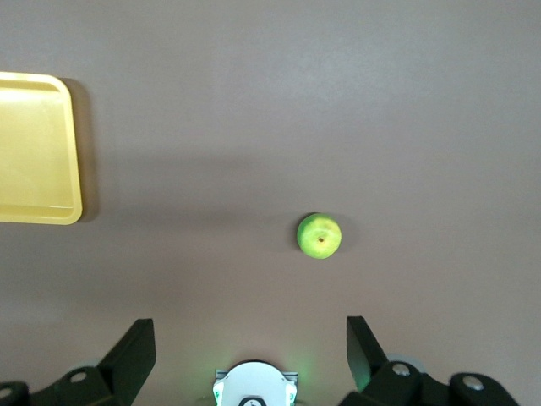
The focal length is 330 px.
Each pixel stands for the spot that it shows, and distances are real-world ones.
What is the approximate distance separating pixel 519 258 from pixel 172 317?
2.396 feet

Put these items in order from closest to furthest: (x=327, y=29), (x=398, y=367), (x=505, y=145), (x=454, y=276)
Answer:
(x=398, y=367) → (x=327, y=29) → (x=505, y=145) → (x=454, y=276)

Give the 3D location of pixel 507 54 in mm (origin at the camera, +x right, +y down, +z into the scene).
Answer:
(399, -254, 550)

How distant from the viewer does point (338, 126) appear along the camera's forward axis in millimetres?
587

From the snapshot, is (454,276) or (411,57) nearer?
(411,57)

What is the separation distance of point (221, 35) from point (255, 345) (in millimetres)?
624

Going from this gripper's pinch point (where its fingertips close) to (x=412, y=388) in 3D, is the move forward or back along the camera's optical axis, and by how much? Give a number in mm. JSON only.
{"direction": "back", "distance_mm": 68}

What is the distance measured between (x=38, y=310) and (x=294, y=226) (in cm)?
58.4

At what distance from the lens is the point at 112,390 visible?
110mm

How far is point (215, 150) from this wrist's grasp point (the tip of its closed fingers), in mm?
475

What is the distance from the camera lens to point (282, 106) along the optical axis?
578 millimetres

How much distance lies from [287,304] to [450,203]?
38.2 centimetres

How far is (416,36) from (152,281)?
0.673m

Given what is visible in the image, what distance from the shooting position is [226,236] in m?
0.649

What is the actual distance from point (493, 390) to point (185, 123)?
57.8 centimetres

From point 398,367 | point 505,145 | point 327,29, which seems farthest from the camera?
point 505,145

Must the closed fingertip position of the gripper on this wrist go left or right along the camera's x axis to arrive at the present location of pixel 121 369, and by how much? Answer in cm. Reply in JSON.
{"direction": "left", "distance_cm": 4.3}

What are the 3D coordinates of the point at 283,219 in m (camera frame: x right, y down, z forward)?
(0.022, 0.029, 0.638)

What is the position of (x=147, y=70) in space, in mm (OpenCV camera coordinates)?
(-217, -232, 564)

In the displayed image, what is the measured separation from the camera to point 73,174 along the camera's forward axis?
0.583 meters

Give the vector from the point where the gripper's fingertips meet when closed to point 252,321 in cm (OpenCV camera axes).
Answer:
(-3.3, 19.3, 54.0)

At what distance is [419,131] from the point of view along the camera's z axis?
0.588 m

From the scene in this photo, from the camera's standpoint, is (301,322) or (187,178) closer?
(187,178)

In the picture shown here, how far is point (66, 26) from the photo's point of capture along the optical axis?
1.790 feet

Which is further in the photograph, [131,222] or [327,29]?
[131,222]

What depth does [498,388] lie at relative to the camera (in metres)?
0.094

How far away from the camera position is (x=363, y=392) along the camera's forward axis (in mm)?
92
